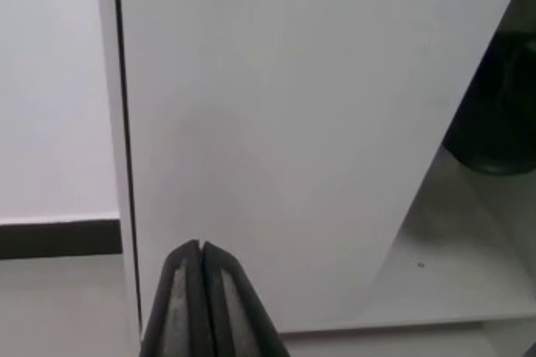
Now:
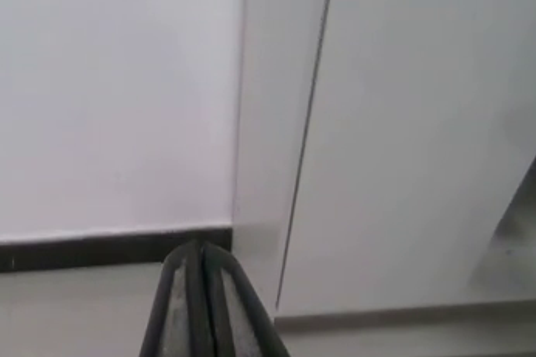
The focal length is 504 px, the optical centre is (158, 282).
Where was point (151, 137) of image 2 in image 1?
[13, 117]
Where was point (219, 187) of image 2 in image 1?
[104, 175]
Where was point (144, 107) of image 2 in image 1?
out of view
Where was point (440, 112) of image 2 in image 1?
[292, 116]
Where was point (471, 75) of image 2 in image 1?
[326, 70]
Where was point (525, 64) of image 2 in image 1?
[398, 58]
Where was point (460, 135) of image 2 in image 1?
[324, 145]
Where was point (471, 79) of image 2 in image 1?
[327, 76]
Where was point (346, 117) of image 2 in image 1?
[165, 120]
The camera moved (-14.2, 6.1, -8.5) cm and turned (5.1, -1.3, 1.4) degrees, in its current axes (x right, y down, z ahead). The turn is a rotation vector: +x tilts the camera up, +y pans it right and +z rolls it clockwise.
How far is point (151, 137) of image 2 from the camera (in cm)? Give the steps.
Match in image 1: (13, 117)
Lens distortion: small
Without the rotation = (13, 117) rotated by (-5.1, 1.3, -1.4) degrees = (25, 170)
Shift in x = 25 - 151 = -126 px
Pixels from centre = 25 - 158 = -133 px
Depth = (focal length · move right - pixels from centre · move ahead) / shift = (504 · (-14.2) - (-133) · (-8.5)) / (-126) = (-7156.8 - 1130.5) / (-126) = -8287.3 / (-126) = 65.8 cm
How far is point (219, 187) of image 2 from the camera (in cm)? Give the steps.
Match in image 1: (104, 175)
Lens distortion: small
Without the rotation = (104, 175) rotated by (-5.1, 1.3, -1.4) degrees = (114, 222)
Shift in x = 114 - 219 = -105 px
Pixels from centre = 114 - 158 = -44 px
Depth = (focal length · move right - pixels from centre · move ahead) / shift = (504 · (-14.2) - (-44) · (-8.5)) / (-105) = (-7156.8 - 374) / (-105) = -7530.8 / (-105) = 71.7 cm
